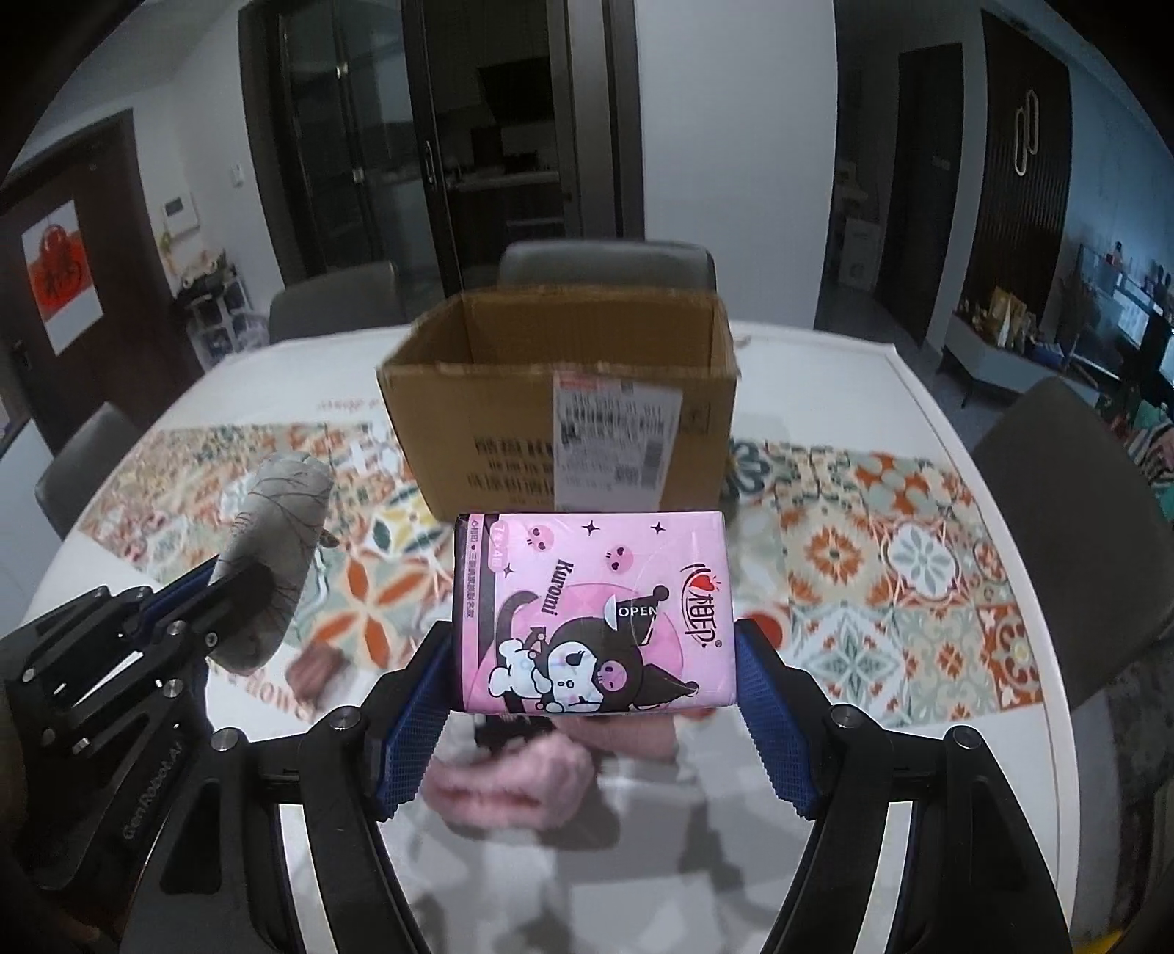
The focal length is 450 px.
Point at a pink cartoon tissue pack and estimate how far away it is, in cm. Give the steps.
Position in the image: (577, 614)
Opposite edges: (453, 615), (731, 613)
Apparent size = sqrt((731 - 453)**2 + (615 - 613)**2) = 278 px
Physical size ~ 6.8 cm
Distance = focal length * physical size / apparent size = 450 * 6.8 / 278 = 11.0 cm
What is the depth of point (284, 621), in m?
0.141
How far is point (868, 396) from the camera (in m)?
0.485
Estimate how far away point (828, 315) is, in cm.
242.3
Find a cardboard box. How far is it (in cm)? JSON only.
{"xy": [467, 385], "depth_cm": 26.1}
